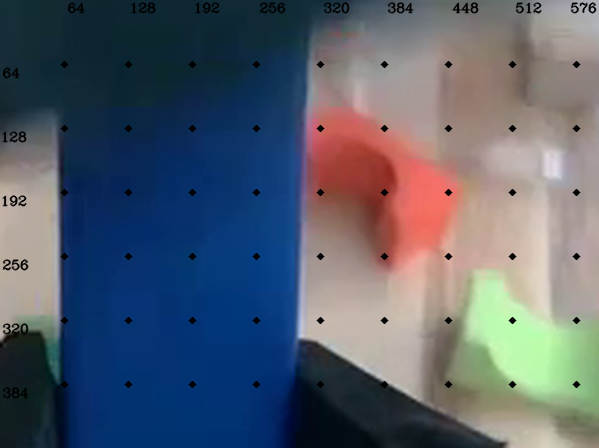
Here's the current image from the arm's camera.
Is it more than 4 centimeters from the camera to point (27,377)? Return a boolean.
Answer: True
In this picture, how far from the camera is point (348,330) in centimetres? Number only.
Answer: 35.1
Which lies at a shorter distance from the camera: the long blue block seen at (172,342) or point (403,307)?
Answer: long blue block seen at (172,342)
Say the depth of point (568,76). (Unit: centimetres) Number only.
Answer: 43.9
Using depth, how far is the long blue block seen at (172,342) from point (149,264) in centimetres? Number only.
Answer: 0.8
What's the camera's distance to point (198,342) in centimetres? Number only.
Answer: 9.5
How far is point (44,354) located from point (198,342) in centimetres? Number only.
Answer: 1.7
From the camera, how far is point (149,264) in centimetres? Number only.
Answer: 9.3
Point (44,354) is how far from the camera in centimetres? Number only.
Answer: 9.6
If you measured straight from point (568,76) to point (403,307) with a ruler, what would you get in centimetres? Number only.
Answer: 14.5
